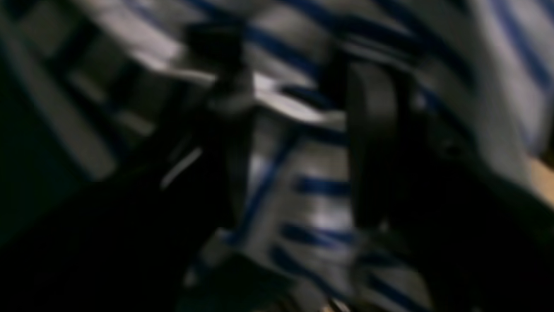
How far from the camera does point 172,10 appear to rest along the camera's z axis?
13.2cm

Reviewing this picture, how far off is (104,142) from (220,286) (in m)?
0.09

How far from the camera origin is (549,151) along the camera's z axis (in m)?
0.98

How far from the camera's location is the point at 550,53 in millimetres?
130

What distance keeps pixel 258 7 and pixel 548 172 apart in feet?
4.10

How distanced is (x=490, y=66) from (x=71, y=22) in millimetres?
141

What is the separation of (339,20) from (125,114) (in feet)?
0.27

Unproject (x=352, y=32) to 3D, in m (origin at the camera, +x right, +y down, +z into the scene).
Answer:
(0.028, -0.045, 0.134)

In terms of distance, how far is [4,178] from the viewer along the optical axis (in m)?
0.17

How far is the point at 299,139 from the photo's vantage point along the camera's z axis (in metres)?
0.14

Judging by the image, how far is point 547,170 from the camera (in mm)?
1072

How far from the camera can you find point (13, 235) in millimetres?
169

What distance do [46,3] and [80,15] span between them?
12 mm

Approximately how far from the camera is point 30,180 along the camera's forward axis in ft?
0.55

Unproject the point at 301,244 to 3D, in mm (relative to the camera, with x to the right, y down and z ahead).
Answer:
(9, 31, 137)

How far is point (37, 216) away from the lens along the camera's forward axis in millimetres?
170

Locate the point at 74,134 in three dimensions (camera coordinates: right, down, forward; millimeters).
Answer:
(-70, -8, 141)
